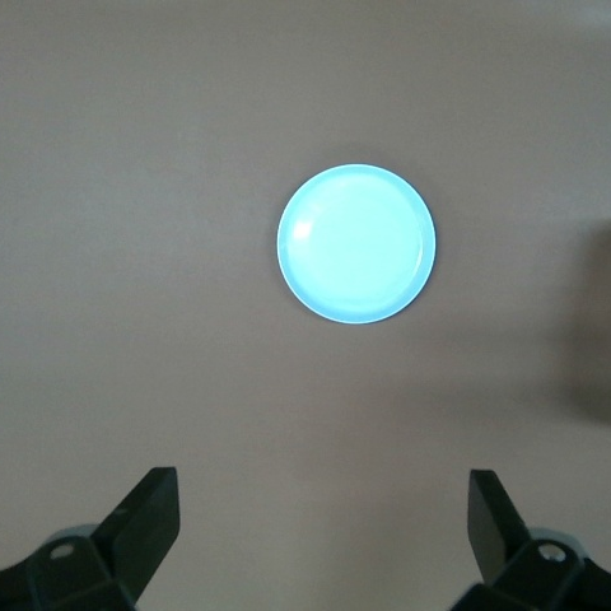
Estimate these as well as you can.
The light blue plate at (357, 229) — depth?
Approximately 0.589 m.
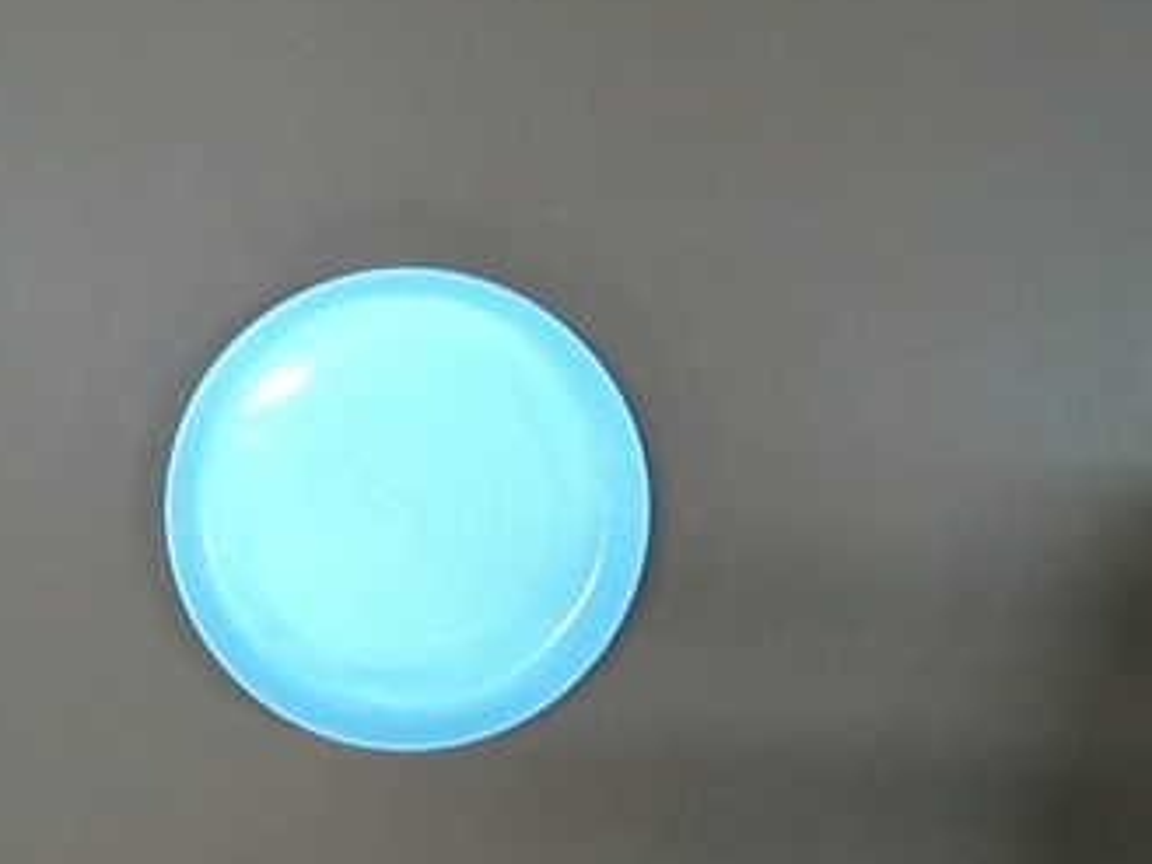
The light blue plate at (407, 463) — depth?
Approximately 0.533 m.
